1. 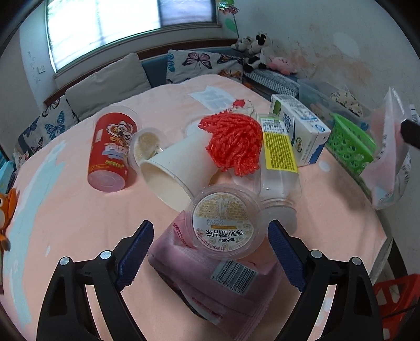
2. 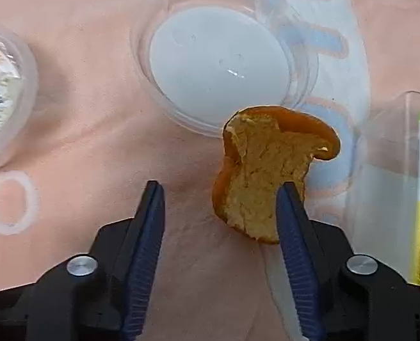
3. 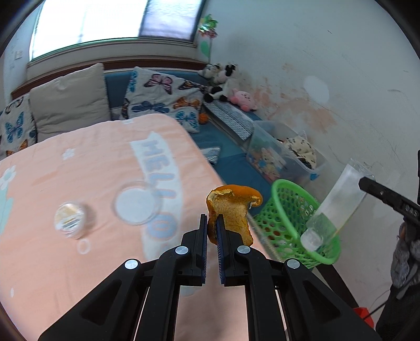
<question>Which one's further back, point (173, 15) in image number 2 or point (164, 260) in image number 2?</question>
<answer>point (173, 15) in image number 2</answer>
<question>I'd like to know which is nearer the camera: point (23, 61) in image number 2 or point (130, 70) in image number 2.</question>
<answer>point (23, 61) in image number 2</answer>
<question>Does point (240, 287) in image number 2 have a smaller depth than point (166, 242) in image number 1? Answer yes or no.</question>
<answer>no</answer>
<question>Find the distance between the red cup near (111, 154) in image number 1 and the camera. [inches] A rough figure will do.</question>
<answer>around 7 in</answer>
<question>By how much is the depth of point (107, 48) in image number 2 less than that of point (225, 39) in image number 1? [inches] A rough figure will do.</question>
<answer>39 in</answer>
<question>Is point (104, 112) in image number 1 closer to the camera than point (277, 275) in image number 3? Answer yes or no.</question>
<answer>no</answer>
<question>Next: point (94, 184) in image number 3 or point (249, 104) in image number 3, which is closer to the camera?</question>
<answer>point (94, 184) in image number 3</answer>
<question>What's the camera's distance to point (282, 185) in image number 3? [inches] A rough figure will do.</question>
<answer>around 16 in</answer>
